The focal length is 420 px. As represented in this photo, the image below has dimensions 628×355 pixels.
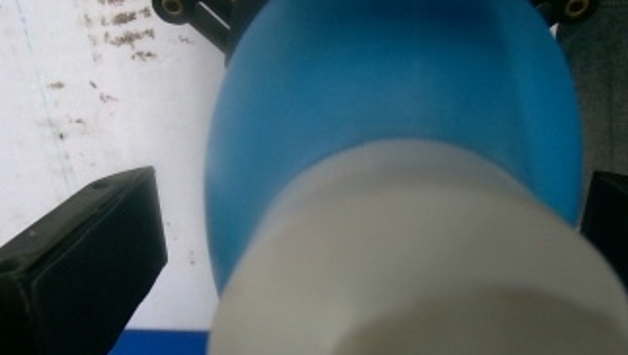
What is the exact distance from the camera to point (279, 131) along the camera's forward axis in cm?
8.8

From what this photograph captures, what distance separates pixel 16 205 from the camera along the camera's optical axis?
28.8cm

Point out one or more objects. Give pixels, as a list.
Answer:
- white cap [430, 276]

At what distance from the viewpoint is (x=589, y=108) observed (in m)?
0.39

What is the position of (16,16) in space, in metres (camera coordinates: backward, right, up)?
(-0.245, -0.171, 0.093)

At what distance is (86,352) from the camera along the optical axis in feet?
0.28

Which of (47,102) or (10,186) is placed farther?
(10,186)

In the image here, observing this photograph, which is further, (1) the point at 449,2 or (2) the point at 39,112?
(2) the point at 39,112

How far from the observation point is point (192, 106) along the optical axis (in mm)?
254

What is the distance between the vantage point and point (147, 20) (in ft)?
0.78

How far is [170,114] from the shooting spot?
257 millimetres

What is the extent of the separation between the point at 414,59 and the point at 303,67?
23 millimetres

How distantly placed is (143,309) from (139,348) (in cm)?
2.6

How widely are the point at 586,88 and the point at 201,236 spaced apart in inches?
14.31

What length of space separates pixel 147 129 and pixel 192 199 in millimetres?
52

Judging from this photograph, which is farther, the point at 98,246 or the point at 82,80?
the point at 82,80

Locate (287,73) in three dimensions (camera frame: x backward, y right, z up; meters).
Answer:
(-0.089, -0.005, 0.022)

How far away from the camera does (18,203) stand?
0.944ft
